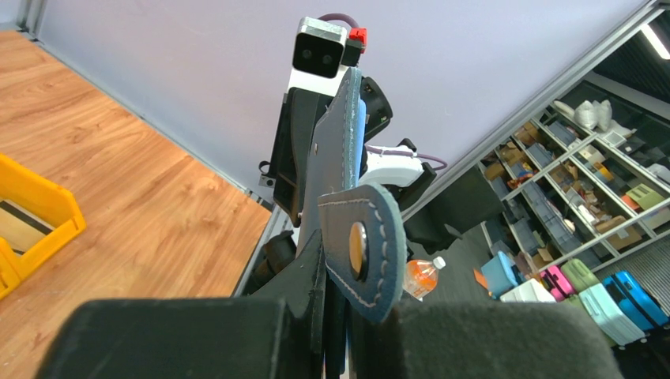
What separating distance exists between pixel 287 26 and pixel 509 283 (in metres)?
4.020

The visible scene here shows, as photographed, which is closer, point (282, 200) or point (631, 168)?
point (282, 200)

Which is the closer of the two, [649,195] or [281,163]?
[281,163]

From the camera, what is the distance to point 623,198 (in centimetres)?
415.0

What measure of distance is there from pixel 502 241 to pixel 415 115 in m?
4.709

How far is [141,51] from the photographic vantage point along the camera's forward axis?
82.1 cm

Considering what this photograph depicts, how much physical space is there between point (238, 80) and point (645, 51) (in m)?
5.863

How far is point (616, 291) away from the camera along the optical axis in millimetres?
3484

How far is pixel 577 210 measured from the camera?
4370mm

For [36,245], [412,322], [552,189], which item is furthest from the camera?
[552,189]

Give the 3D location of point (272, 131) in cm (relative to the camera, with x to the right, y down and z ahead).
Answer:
(-17.9, -16.2, 89.8)

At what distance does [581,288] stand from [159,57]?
14.777ft

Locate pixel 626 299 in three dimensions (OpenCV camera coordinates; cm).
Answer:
(283.3, 105.8, 334.5)

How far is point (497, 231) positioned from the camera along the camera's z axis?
5.118 metres

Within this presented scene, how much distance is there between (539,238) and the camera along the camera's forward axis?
4.593 meters

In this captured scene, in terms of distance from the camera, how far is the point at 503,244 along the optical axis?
15.630ft

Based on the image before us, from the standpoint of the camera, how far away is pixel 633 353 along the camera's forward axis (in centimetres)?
334.6

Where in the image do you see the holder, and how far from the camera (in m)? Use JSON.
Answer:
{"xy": [340, 158], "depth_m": 0.111}
